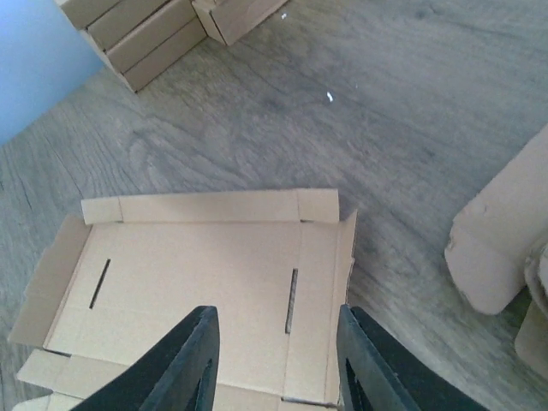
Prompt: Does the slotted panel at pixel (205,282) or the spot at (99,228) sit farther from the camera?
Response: the spot at (99,228)

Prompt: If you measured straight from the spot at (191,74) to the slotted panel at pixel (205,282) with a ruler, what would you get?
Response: 30.1 cm

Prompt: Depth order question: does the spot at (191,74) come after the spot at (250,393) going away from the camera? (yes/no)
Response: yes

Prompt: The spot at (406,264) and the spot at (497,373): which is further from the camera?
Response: the spot at (406,264)

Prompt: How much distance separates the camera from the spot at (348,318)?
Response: 8.6 cm

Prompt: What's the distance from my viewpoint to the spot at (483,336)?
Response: 20.6 cm

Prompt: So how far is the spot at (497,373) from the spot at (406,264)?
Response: 8.2 cm

